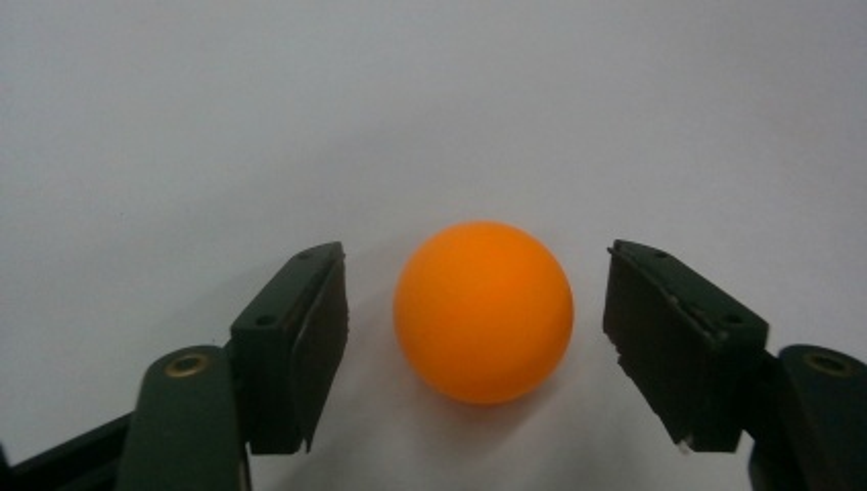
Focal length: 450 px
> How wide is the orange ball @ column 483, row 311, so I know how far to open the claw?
3.8 centimetres.
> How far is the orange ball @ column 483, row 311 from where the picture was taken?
8.6 centimetres.
